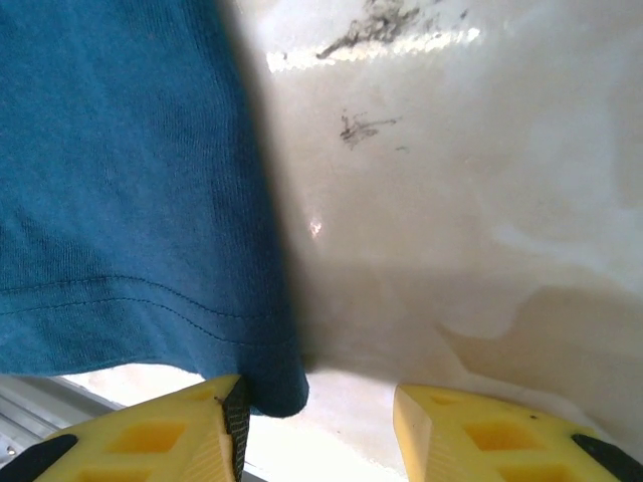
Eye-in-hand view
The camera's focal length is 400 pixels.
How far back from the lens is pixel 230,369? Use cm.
9.6 centimetres

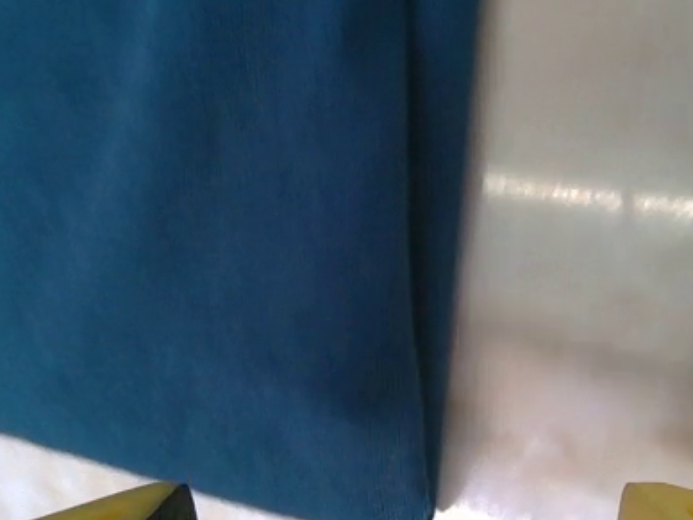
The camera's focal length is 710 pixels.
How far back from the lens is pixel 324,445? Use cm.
12.9 centimetres

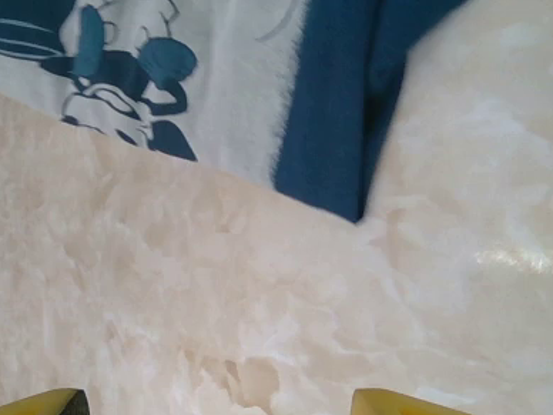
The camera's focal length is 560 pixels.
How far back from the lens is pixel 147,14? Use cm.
22.2 centimetres

